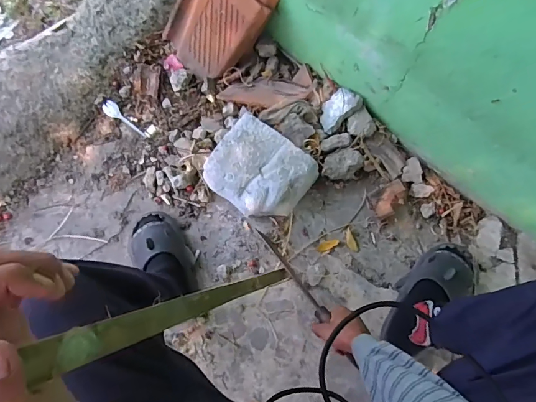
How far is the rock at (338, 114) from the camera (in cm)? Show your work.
Edges: (323, 130), (360, 96)
True span ≈ 12.5 cm
Apparent span = √((360 − 323)² + (130 − 96)²) = 50 px
Focal length ≈ 400 px
Depth = focal length × true span ÷ apparent span = 400 × 12.5 ÷ 50 = 100.0 cm
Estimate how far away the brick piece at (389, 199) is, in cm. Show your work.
Edges: (371, 209), (406, 189)
True span ≈ 9.7 cm
Apparent span = √((406 − 371)² + (209 − 189)²) = 40 px
Depth = focal length × true span ÷ apparent span = 400 × 9.7 ÷ 40 = 97.0 cm
